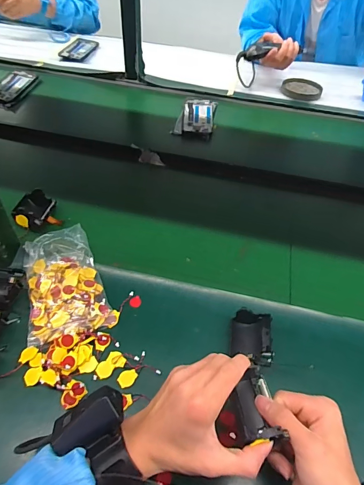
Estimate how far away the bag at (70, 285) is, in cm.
49.0
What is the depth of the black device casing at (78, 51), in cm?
111.3
